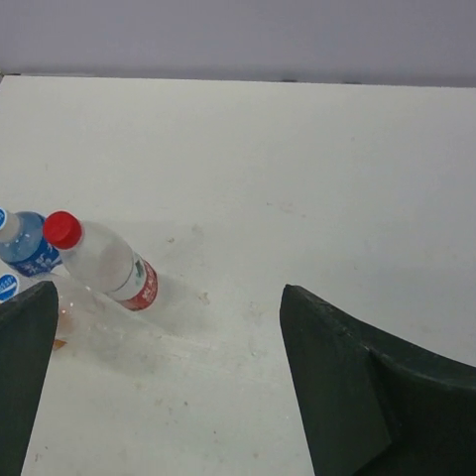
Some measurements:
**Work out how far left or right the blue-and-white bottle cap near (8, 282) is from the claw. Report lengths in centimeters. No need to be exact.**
left 15 centimetres

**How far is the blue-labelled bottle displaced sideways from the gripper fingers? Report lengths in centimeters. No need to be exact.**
left 15 centimetres

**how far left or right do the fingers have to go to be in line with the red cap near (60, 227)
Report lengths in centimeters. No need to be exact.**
left 10 centimetres

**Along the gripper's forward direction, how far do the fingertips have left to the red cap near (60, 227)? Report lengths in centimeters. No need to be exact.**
17 centimetres

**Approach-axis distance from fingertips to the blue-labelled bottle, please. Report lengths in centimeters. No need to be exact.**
20 centimetres

